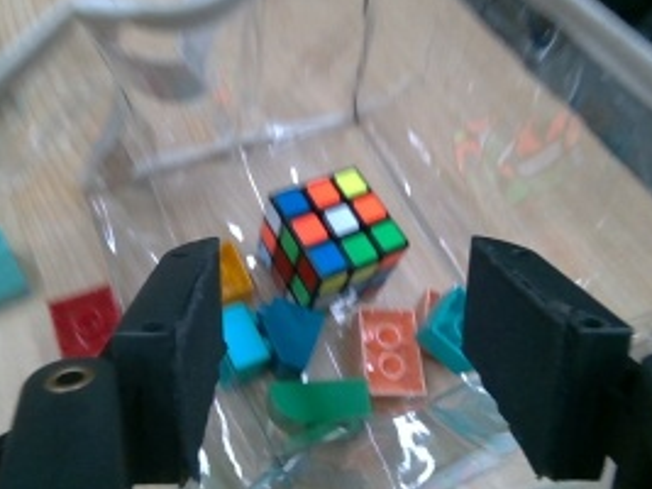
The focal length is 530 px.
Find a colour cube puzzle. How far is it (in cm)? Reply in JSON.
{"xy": [333, 243], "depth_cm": 26.7}
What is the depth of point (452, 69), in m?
0.446
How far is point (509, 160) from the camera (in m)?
0.401
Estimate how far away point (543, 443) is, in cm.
7.6
